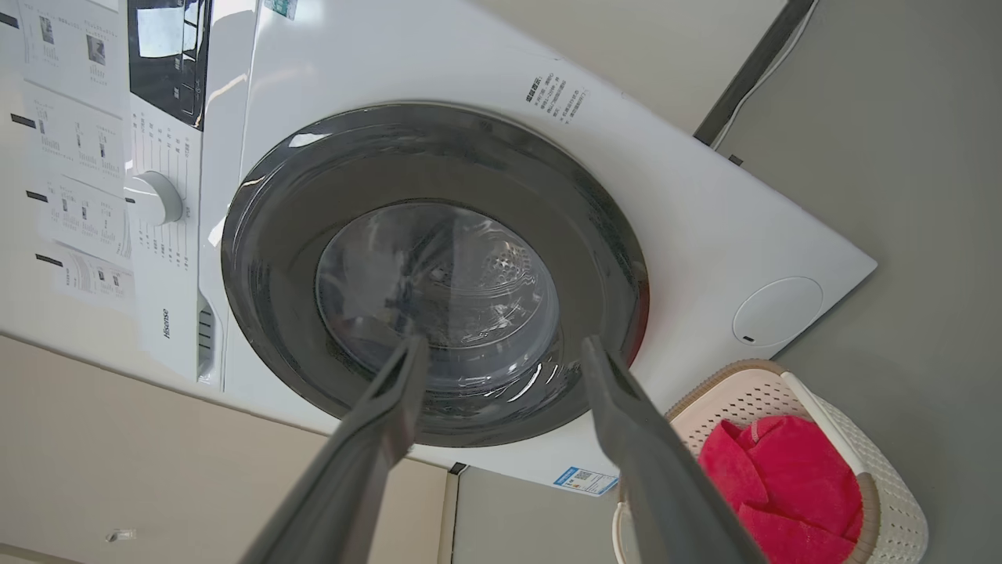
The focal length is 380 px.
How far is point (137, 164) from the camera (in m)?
0.389
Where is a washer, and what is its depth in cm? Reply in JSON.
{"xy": [450, 197], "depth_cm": 36.2}
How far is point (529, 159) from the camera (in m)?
0.329
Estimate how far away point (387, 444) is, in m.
0.080
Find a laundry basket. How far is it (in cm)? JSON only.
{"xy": [753, 390], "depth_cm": 45.2}
